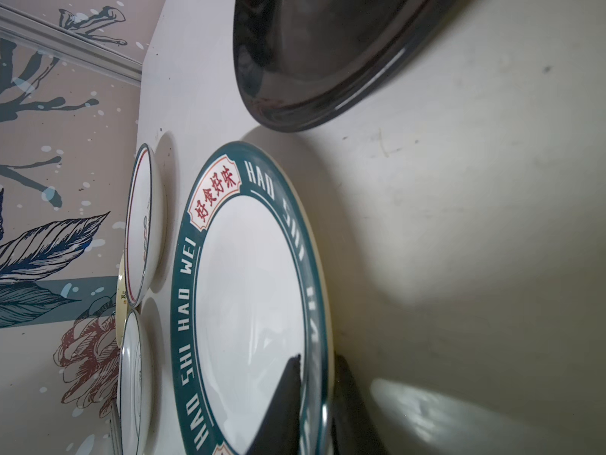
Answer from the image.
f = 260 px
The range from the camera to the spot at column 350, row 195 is 0.091 m.
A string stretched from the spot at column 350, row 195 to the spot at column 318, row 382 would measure 0.058 m.
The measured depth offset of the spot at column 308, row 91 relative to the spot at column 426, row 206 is 0.025 m.
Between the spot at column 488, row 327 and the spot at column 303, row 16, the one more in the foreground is the spot at column 488, row 327.
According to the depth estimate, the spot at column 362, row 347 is 0.088 m from the camera.
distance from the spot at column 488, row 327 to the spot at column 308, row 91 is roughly 0.090 m
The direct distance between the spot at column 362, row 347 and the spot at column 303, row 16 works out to 0.135 m.
